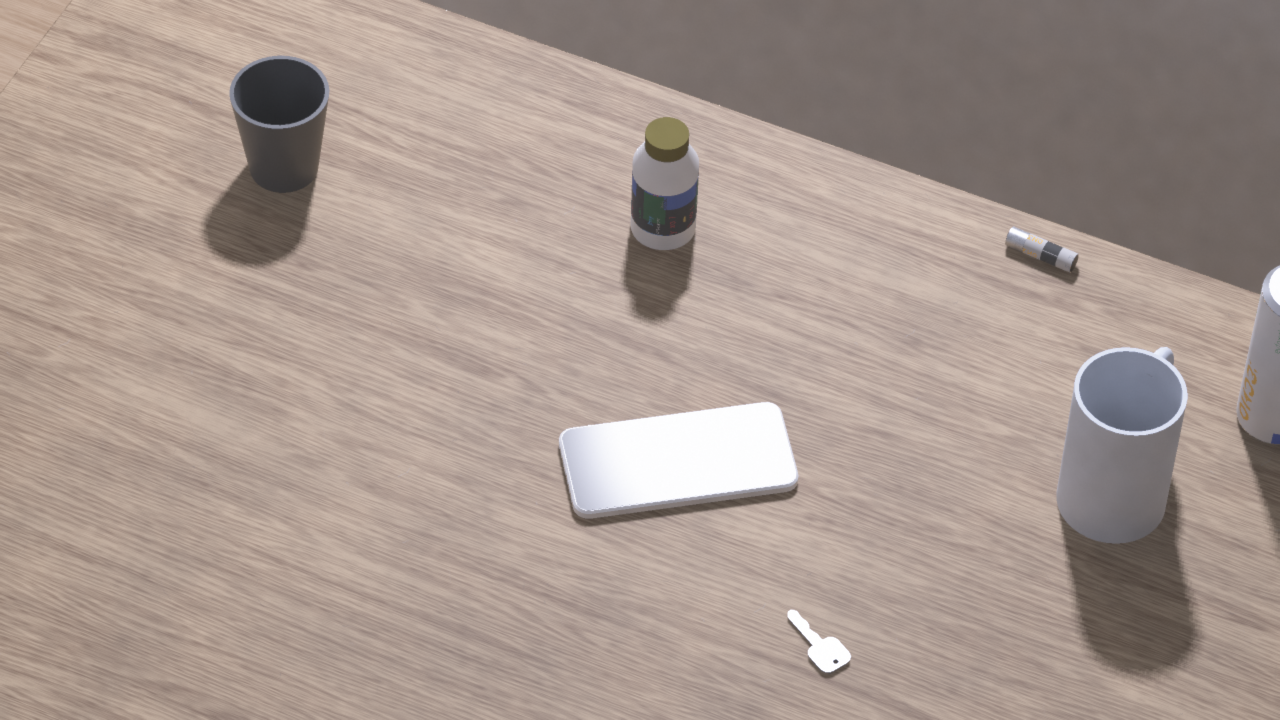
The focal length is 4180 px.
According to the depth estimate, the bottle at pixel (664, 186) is 9.3 ft from the camera.
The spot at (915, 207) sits 9.6 ft from the camera.
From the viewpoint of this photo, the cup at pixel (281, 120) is 9.6 ft away.
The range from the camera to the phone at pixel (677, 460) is 9.1 ft.
